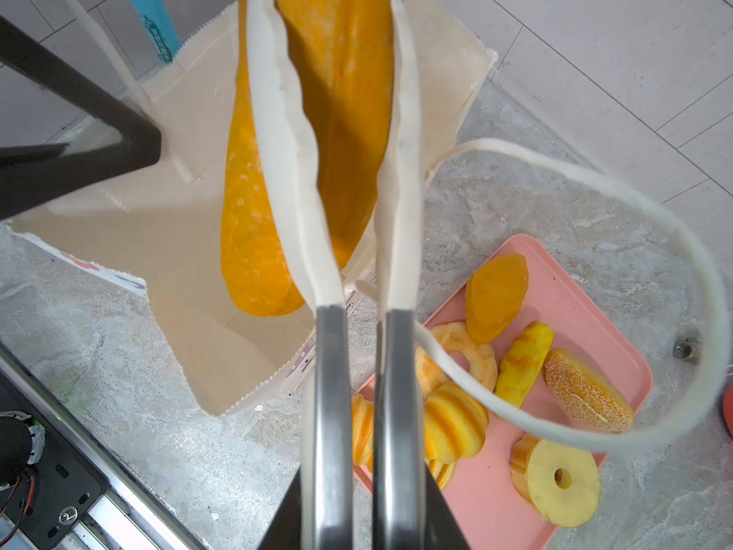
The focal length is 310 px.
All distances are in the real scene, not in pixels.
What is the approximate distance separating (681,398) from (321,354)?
60.1 centimetres

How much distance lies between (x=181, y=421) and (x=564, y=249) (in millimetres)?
556

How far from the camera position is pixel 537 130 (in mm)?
523

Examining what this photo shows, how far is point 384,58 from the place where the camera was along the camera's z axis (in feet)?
0.283

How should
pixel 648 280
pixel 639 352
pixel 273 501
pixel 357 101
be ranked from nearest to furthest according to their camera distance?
pixel 357 101 → pixel 273 501 → pixel 639 352 → pixel 648 280

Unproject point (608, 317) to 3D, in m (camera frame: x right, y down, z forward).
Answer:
(0.349, 0.059, 0.449)

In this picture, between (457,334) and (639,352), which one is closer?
(457,334)

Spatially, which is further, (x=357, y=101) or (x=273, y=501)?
(x=273, y=501)

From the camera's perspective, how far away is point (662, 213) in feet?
1.680

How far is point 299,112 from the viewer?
7.6cm

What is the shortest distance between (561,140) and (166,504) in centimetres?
71.9

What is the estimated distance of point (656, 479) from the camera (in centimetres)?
39.4

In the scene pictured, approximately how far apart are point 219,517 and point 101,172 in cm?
34.6

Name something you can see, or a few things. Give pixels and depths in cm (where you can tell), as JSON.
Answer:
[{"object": "pink tray", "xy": [605, 333], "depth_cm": 43.7}, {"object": "ring doughnut", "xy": [557, 480]}, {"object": "sesame bun", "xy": [585, 395], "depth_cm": 35.2}]

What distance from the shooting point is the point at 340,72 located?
85 mm

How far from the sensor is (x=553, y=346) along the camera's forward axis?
0.421 meters

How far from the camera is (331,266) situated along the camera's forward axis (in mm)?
71

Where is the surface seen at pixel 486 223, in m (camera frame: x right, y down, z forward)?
(0.175, -0.067, 0.461)
